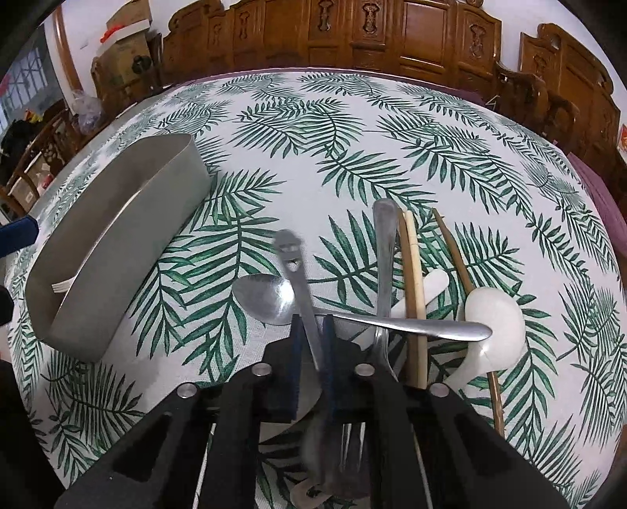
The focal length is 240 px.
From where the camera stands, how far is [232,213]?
18.3 cm

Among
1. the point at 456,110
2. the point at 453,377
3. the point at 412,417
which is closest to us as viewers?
the point at 412,417

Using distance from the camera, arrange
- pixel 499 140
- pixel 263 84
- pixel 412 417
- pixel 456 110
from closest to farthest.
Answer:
pixel 412 417 → pixel 499 140 → pixel 456 110 → pixel 263 84

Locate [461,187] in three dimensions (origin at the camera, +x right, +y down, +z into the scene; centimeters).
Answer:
(13.9, -7.2, 18.6)

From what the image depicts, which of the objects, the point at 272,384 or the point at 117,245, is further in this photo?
the point at 117,245

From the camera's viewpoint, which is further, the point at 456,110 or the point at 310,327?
the point at 456,110

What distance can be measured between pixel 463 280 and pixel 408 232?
4.9 centimetres

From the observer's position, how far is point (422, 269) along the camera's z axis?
145 mm

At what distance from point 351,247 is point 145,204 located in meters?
0.148

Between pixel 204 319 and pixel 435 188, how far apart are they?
20.8cm

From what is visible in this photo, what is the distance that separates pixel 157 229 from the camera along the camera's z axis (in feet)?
0.511

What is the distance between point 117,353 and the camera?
0.123 metres

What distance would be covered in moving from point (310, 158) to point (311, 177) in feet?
0.109

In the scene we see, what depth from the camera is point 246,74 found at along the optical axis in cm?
92.5

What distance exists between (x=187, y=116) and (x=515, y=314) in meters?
0.523

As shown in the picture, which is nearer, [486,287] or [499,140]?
[486,287]

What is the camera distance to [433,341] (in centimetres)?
12.0

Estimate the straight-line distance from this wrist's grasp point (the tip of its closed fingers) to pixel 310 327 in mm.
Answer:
15

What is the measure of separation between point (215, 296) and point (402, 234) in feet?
0.421

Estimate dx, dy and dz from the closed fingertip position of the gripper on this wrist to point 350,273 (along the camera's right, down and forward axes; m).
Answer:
(0.022, -0.031, 0.019)

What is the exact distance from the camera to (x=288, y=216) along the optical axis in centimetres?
17.7

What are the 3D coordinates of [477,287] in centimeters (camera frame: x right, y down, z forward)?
(11.1, 1.6, 13.4)

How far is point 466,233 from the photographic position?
0.159 metres

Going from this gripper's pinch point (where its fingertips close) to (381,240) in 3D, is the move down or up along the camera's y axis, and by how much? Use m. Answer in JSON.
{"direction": "up", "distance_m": 0.052}

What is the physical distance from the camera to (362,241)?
15.9 centimetres

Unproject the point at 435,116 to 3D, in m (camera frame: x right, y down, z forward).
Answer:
(0.186, -0.223, 0.277)

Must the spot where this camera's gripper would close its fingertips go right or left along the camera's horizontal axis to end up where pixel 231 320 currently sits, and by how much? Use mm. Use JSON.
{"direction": "left", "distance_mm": 49}
